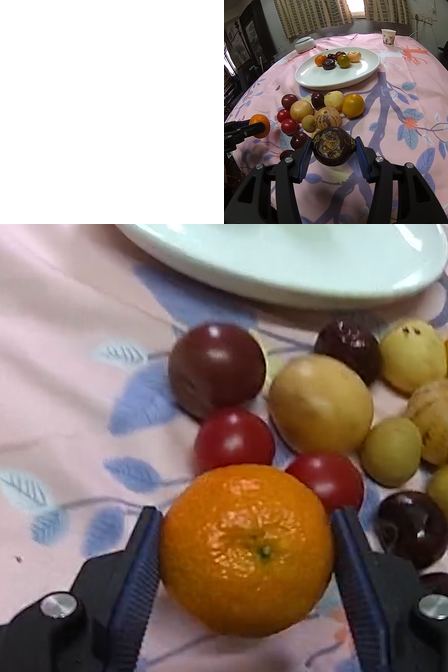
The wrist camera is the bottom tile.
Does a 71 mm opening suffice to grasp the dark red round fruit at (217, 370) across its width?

Yes

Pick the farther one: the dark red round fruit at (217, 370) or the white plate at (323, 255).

The white plate

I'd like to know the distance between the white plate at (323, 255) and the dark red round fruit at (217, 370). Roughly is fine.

~156 mm

